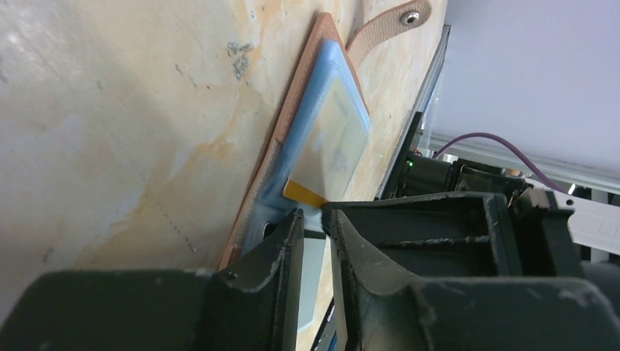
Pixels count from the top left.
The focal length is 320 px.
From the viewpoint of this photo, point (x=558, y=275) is 11 cm away.
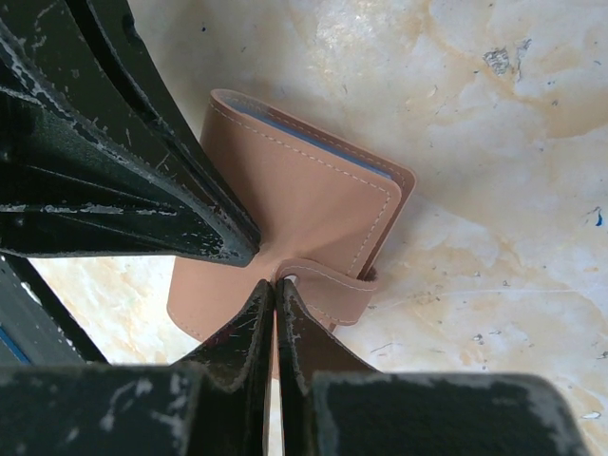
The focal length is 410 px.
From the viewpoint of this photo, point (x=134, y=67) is 10 cm away.
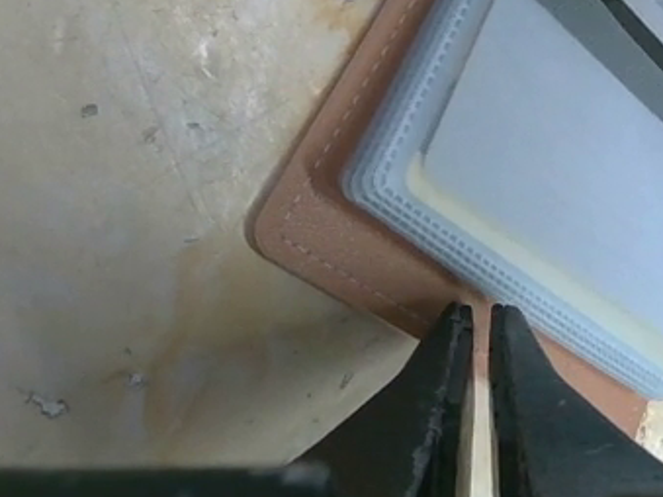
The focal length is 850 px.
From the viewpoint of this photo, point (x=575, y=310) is 16 cm away.
